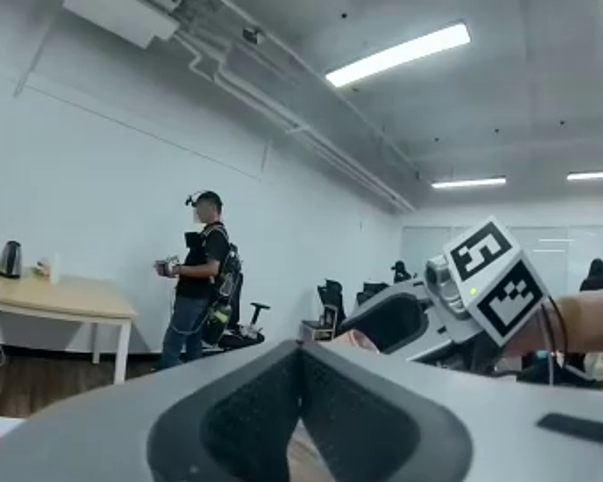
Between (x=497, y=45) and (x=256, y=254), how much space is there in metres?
3.673

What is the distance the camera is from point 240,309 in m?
3.110

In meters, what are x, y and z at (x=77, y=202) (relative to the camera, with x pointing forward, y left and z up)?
(1.812, 1.875, 0.281)

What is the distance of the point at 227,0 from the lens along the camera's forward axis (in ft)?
4.867

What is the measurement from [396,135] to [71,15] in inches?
191.46

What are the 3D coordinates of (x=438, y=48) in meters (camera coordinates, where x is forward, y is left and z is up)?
(1.528, -1.013, 1.359)

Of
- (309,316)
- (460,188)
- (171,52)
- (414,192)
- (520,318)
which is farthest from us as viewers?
(414,192)

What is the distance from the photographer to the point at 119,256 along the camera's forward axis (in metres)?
2.117

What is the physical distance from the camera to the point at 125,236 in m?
2.141

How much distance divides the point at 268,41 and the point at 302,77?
0.598 m

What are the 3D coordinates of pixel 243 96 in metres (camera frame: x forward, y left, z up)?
(2.446, 0.583, 1.469)

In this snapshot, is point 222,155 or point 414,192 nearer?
point 222,155

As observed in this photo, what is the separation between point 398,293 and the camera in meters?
0.302

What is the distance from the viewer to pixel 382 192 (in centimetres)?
482.3

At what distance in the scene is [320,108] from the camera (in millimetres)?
3597

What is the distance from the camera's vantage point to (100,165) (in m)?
1.916

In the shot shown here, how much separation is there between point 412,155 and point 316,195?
2.379 m

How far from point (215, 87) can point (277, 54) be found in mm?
815

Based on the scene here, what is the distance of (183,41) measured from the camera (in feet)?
5.973

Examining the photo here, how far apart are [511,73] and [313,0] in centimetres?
248.1

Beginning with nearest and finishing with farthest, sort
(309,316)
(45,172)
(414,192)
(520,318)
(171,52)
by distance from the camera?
1. (520,318)
2. (45,172)
3. (171,52)
4. (309,316)
5. (414,192)
